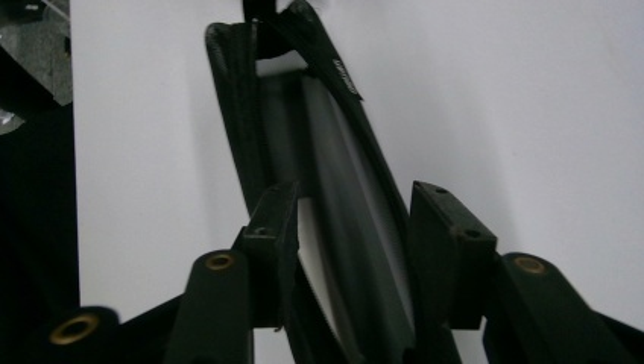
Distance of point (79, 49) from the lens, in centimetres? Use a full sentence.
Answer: Measured from the camera, point (79, 49) is 22.2 cm away.
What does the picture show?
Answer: Two black gripper fingers reach around a long, open, dark pouch-like item on a white surface.
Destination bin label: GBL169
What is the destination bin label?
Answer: The destination bin label is GBL169.
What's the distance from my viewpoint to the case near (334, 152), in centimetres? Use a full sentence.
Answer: The case near (334, 152) is at a depth of 20.8 cm.
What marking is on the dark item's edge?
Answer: Small pale lettering
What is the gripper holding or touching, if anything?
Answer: Possibly a dark pouch-like item between its fingers
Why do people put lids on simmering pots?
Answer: A lid traps heat and steam, so food cooks faster and less water boils away.
